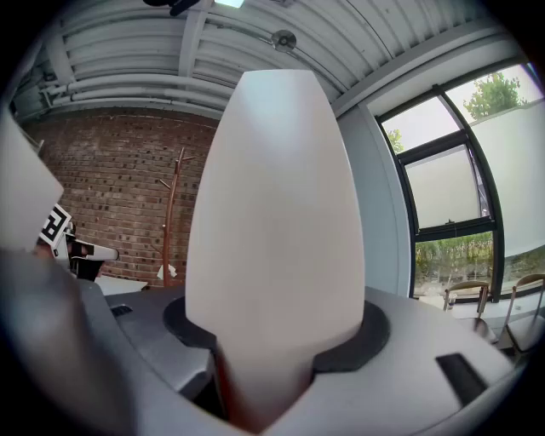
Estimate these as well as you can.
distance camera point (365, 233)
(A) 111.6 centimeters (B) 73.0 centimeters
(A) 111.6 centimeters
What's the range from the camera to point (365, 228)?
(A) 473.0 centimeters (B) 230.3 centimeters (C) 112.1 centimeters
(C) 112.1 centimeters
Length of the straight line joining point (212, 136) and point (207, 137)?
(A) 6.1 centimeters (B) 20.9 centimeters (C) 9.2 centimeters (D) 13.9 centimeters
(A) 6.1 centimeters
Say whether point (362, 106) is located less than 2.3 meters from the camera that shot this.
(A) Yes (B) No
(A) Yes
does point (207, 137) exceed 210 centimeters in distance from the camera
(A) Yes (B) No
(B) No
